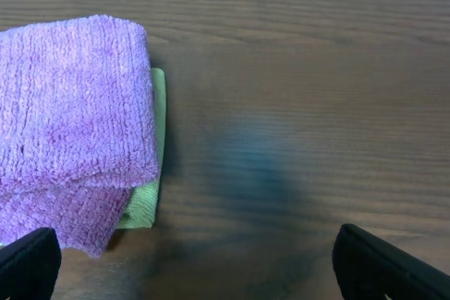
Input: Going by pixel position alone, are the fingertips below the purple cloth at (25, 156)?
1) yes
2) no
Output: 1
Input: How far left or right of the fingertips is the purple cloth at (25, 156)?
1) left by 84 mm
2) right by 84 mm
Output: 1
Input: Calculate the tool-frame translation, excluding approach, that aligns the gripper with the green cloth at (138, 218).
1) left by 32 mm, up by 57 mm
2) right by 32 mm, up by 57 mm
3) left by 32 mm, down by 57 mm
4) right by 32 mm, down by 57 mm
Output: 3
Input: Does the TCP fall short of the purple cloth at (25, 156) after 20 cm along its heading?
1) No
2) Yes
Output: 1
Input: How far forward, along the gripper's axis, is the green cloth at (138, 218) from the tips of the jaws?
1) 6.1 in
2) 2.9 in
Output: 2
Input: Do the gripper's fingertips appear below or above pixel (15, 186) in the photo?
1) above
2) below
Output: 2
